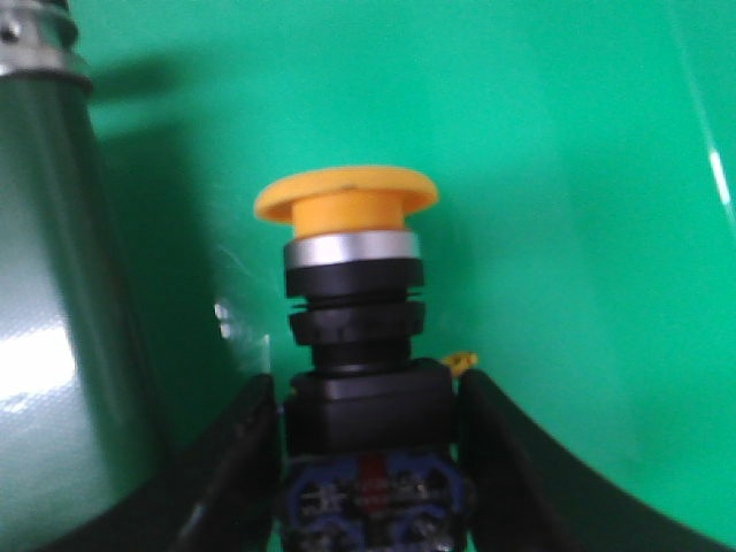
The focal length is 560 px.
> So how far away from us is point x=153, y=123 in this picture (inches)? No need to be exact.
6 in
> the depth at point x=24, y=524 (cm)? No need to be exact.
10 cm
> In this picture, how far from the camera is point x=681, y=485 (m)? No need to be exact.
0.17 m
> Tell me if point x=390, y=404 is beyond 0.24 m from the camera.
No
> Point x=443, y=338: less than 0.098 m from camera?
No
